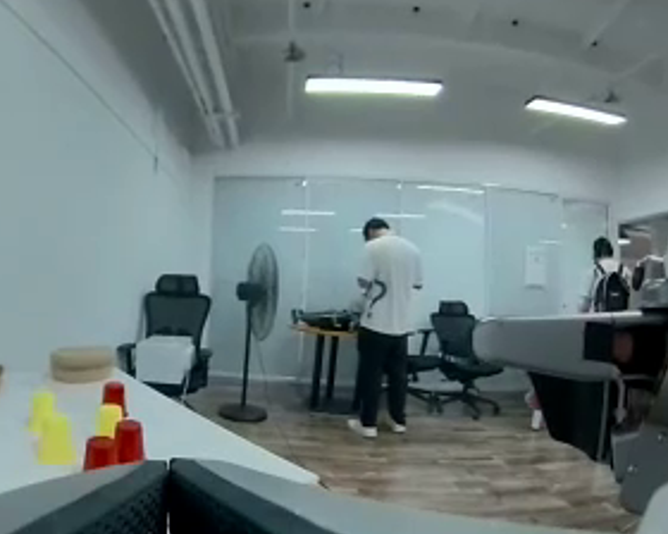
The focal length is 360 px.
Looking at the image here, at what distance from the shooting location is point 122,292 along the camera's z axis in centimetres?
211.4

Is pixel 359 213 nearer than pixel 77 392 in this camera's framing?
No

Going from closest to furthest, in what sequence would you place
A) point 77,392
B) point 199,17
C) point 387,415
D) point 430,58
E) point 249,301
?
point 77,392
point 199,17
point 249,301
point 387,415
point 430,58

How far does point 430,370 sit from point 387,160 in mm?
2438

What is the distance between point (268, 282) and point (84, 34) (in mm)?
2208

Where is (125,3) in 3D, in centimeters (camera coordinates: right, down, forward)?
(-132.5, -201.3, 200.5)

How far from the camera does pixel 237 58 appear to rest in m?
3.812

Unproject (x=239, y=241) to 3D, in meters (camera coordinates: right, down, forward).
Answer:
(-1.073, -0.301, 4.152)

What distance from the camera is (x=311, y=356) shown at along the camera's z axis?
4198 millimetres

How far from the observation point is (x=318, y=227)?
14.245ft

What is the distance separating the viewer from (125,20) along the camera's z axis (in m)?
2.029

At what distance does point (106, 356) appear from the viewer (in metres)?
0.969

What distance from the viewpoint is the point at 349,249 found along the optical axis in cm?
439.0

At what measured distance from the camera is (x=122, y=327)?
6.968 ft

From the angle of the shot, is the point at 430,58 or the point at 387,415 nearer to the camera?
the point at 387,415

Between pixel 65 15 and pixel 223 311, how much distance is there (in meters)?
3.347

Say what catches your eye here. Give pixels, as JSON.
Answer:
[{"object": "cups", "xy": [101, 427]}]

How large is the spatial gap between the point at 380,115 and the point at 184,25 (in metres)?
2.998
